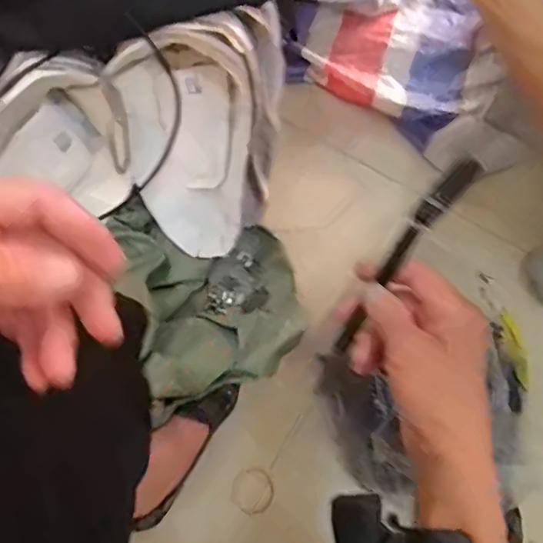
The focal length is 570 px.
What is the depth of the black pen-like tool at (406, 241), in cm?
35.8
